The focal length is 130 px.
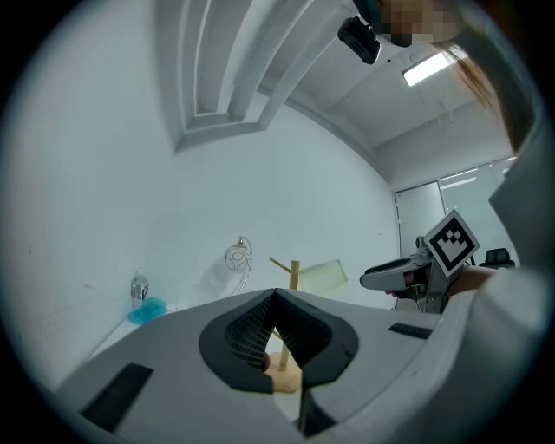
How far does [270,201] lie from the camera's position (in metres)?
0.824

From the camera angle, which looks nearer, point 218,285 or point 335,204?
point 218,285

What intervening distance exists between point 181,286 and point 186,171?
60.8 cm

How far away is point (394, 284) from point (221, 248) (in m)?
0.692

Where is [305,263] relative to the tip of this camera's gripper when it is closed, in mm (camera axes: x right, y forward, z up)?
(187, 777, -236)

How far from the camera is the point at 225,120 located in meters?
0.753

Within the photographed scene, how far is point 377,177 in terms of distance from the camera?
183.4cm

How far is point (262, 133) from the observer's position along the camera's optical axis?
0.876m

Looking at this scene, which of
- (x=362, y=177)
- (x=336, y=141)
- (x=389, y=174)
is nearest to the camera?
(x=336, y=141)

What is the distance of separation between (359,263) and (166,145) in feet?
5.832

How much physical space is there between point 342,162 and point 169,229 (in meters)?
1.657

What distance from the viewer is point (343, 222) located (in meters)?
1.155

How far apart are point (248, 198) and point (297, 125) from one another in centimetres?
92.2

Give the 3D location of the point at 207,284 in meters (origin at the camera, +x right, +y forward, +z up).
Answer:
(-0.360, 0.589, -0.323)

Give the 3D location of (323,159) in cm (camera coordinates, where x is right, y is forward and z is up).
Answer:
(44.4, 116.0, 61.0)

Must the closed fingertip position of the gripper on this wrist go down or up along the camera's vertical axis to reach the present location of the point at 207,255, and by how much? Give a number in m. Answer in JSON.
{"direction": "down", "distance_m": 0.118}

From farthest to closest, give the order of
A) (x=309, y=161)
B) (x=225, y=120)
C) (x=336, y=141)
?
(x=336, y=141) → (x=309, y=161) → (x=225, y=120)

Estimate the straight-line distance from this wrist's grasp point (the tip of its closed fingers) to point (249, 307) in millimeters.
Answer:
44

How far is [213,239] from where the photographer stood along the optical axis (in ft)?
2.099

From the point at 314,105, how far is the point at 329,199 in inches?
63.91

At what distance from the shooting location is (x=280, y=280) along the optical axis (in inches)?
30.74

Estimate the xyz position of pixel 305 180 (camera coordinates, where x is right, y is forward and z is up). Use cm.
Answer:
(21.9, 99.7, 32.6)

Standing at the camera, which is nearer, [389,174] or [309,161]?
[309,161]

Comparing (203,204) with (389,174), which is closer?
(203,204)

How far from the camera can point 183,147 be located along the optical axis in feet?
2.004

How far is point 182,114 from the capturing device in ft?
1.624

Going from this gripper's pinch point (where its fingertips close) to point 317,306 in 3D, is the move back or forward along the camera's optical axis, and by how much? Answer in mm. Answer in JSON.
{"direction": "back", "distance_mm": 35}
